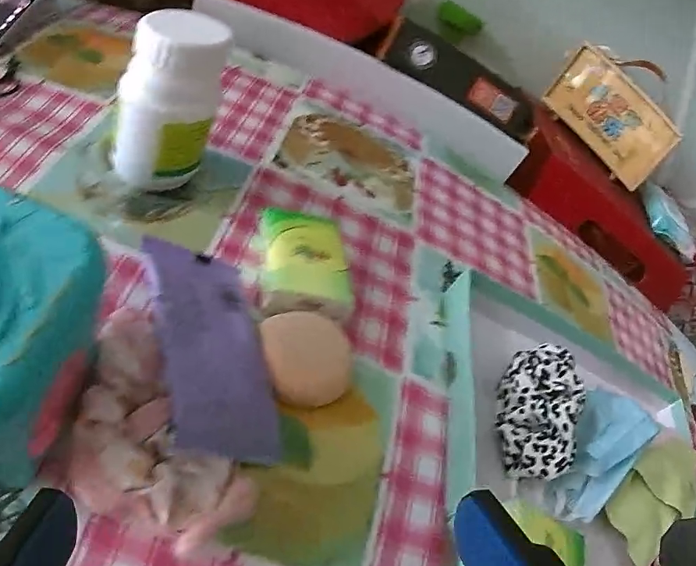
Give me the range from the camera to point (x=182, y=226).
26.6 centimeters from the camera.
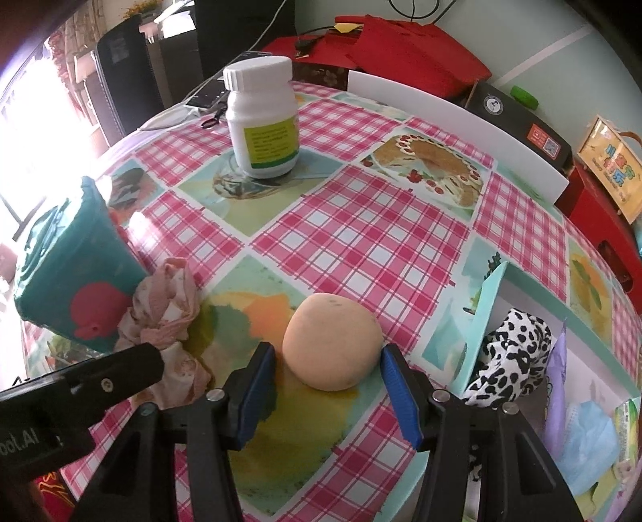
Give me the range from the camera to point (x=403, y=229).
17.3 centimeters from the camera.
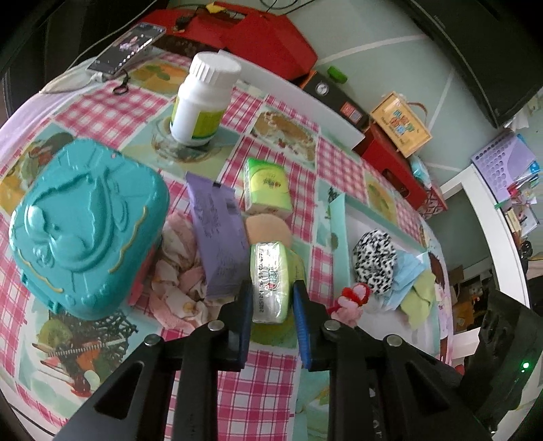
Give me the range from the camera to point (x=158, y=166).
18.3 centimeters from the camera.
